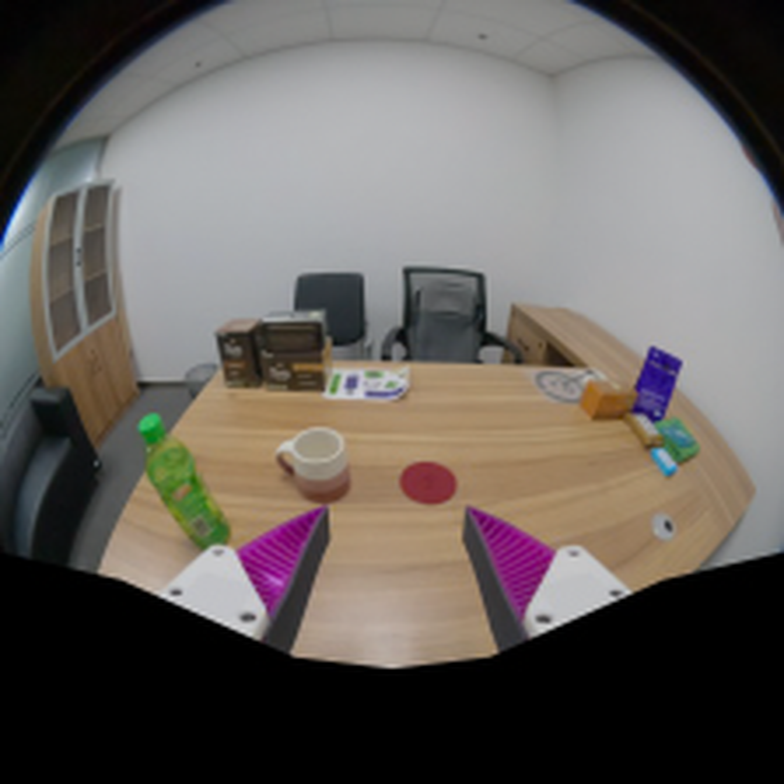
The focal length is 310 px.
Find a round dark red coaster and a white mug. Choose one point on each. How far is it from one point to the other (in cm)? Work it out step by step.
Round dark red coaster: pixel (425, 484), depth ≈ 45.3 cm
White mug: pixel (309, 446), depth ≈ 43.6 cm
Gap in the image plane ≈ 18.3 cm
Depth gap = 45.3 − 43.6 = 1.7 cm
Total distance = √(gap in the image plane² + depth gap²) = √(18.3² + 1.7²) = 18.4 cm
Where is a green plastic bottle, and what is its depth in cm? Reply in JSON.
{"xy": [169, 467], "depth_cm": 24.8}
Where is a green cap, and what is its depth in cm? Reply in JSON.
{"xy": [152, 425], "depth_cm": 23.3}
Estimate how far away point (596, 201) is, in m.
1.109
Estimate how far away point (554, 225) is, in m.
1.525
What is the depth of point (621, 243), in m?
1.030
